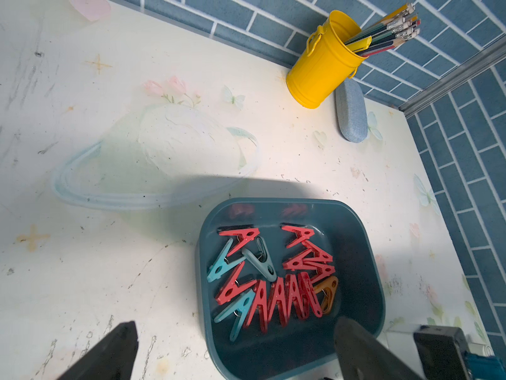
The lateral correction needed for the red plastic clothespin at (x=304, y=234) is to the right.
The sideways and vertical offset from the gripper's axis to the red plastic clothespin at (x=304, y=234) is 10.4 centimetres to the right and 10.0 centimetres down.
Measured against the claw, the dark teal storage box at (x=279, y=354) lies right.
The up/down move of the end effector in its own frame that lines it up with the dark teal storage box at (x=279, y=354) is 16.2 centimetres down.
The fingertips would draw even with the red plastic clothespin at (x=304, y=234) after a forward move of 20.4 centimetres.
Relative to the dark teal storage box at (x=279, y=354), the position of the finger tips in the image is higher.
